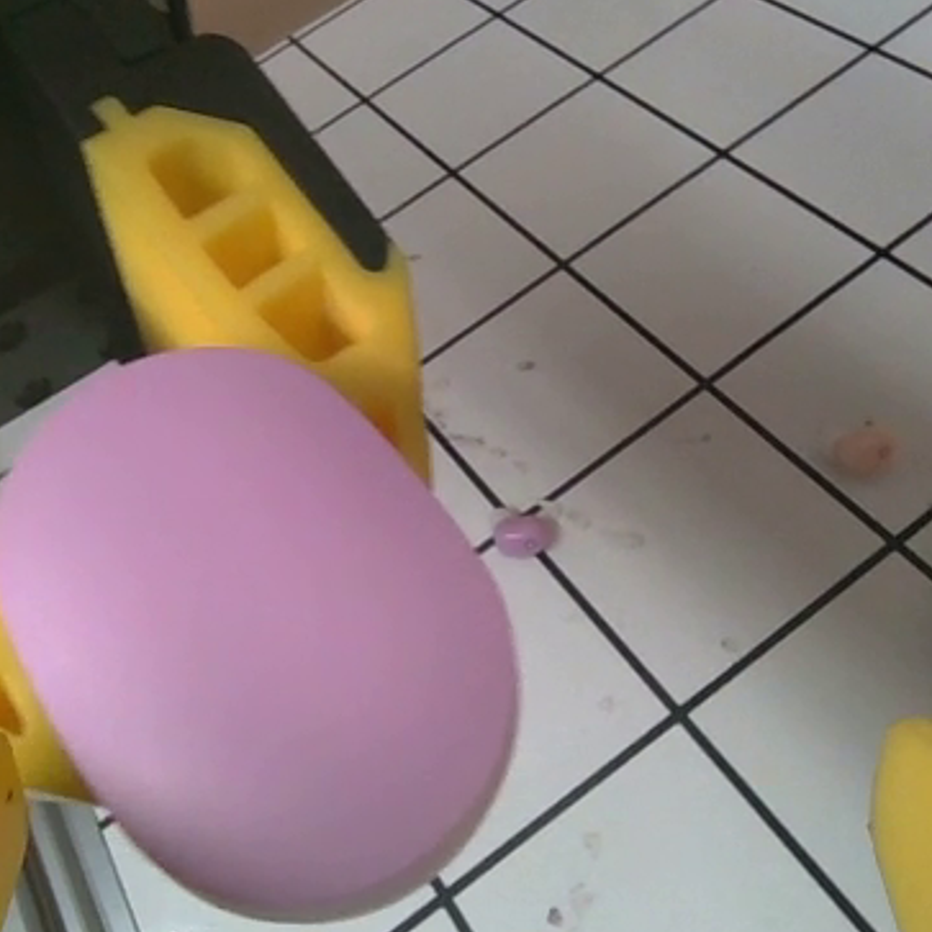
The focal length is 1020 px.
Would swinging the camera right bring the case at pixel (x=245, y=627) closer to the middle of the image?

No.

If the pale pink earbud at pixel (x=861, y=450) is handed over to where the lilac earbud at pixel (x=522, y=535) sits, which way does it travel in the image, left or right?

Left.

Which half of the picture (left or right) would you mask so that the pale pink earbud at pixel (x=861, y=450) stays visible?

Left.

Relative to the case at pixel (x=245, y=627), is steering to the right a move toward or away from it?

Away from.

